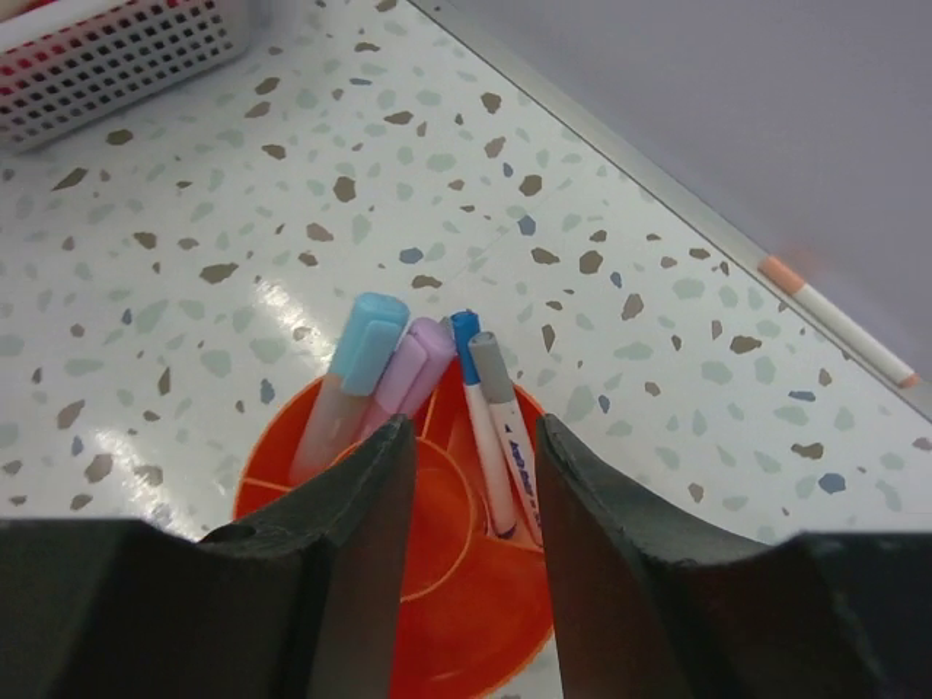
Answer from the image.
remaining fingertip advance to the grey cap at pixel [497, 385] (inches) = 2.6
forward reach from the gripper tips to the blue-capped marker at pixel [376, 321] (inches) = 3.0
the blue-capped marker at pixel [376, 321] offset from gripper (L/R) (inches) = 1.5 to the left
